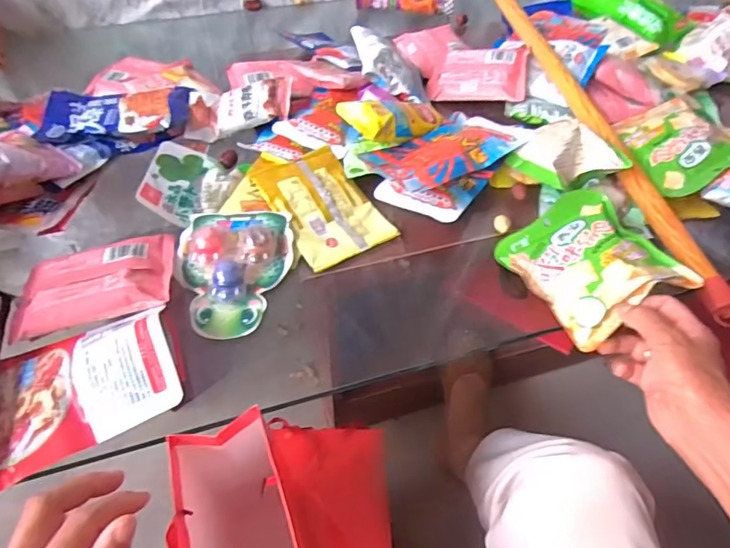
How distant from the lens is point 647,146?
1.943 ft

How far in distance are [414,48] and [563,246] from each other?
45.1 cm

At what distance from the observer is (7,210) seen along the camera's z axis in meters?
0.528

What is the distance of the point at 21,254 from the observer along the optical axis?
1084mm

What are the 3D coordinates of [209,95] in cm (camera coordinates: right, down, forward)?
(-20.5, -23.6, 66.1)

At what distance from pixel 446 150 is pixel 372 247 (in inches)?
5.70

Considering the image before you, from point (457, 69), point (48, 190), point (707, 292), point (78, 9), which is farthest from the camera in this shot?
point (78, 9)

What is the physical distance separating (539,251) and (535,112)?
24.4 cm

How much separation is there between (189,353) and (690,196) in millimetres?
768

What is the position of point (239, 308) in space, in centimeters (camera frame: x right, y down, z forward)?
(-11.7, 3.3, 47.0)

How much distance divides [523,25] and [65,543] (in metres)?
0.796

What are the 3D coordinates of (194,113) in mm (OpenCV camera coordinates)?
(-217, -205, 638)

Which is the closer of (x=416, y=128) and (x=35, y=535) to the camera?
(x=35, y=535)

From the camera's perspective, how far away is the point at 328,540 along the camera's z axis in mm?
558

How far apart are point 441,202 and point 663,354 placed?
25.0 centimetres

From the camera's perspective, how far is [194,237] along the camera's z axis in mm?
504

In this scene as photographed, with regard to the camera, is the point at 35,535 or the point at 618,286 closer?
the point at 35,535

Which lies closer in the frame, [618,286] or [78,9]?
[618,286]

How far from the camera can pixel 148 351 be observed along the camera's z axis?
0.395 meters

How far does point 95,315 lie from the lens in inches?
17.17

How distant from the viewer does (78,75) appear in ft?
2.867

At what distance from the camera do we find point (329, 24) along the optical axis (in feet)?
3.179

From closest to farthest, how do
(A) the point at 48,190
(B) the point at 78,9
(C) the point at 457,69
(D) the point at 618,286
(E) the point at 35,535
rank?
(E) the point at 35,535 < (D) the point at 618,286 < (A) the point at 48,190 < (C) the point at 457,69 < (B) the point at 78,9
